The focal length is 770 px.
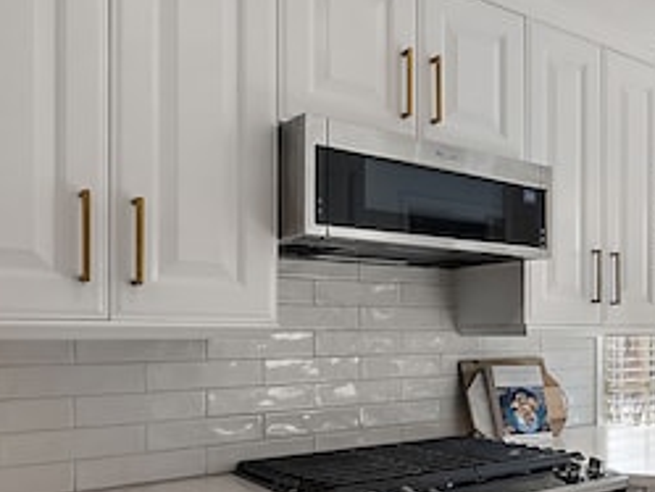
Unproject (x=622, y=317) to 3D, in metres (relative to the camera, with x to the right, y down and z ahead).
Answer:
(0.97, 0.23, 2.39)

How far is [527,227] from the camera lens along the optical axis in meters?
2.09

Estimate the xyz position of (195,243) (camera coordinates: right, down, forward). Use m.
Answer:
(-0.26, 0.00, 1.74)

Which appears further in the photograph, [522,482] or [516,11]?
[516,11]

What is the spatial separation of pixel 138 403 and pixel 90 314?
42 cm

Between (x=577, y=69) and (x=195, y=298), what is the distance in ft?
4.59

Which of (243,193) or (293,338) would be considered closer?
(243,193)

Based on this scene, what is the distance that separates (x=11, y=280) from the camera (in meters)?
1.58

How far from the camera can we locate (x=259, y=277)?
5.93ft

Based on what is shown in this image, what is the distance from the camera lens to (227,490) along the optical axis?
1.84m

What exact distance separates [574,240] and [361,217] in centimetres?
85

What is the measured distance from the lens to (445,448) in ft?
6.96

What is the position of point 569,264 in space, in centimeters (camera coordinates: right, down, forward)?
(75, 5, 230)

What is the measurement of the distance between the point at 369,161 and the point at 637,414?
190cm

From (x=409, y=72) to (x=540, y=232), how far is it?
557 mm

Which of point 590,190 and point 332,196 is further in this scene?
point 590,190

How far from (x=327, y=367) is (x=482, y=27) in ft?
3.45

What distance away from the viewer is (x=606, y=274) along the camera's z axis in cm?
236

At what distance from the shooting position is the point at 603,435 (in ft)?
8.30

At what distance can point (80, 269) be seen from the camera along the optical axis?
163 centimetres

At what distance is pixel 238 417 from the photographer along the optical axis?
2088 millimetres
